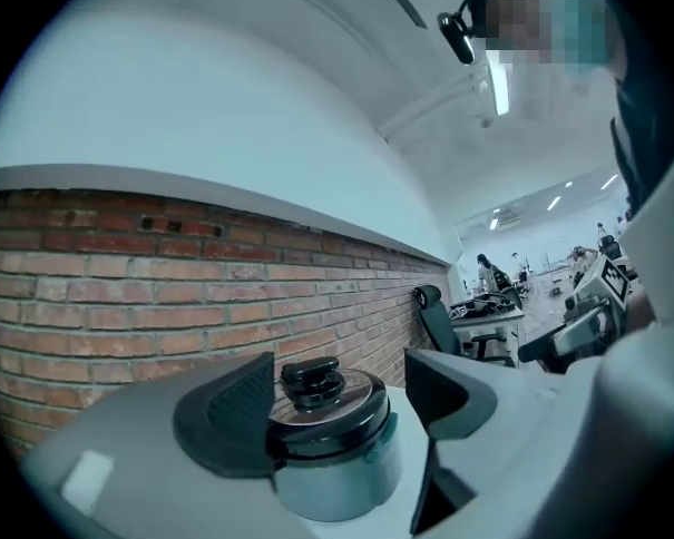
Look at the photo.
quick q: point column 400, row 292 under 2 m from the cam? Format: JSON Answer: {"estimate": true}
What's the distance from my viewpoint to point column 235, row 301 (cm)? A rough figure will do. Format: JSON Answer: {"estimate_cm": 41}
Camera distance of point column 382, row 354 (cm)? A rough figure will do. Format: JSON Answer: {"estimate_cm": 78}
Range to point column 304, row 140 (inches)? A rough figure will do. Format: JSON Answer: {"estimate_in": 22}
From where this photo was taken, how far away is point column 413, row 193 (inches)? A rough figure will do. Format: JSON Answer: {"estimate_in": 65}
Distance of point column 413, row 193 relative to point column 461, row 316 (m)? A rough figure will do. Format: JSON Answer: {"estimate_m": 1.40}
